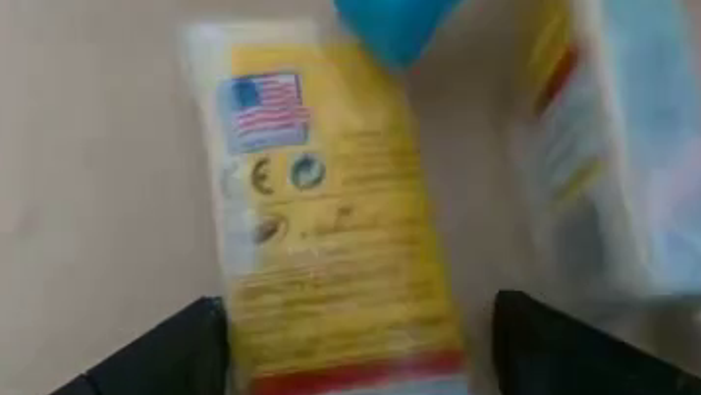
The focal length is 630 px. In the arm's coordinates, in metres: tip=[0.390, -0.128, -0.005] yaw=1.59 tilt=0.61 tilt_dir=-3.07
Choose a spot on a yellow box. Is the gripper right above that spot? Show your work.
Yellow box: at (342, 327)
Where the gripper would land: (359, 317)
Error right in the picture ≈ -0.003 m
Error up in the picture ≈ -0.002 m
Picture right, in the arm's axes = (cos(yaw), sin(yaw)) = (cos(1.59), sin(1.59)) = (-0.019, 1.000)
Picture up, in the arm's axes = (-sin(yaw), cos(yaw)) = (-1.000, -0.019)
Move = error right × picture right + error up × picture up = -0.003 × (-0.019, 1.000) + (-0.002) × (-1.000, -0.019) = (0.002, -0.003) m
Target = tip + move = (0.390, -0.128) + (0.002, -0.003) = (0.392, -0.131) m
Distance to move = √(0.002² + (-0.003)²) = 0.004 m
Lined up (within 0.02 m)? 0.004 < 0.02, so yes
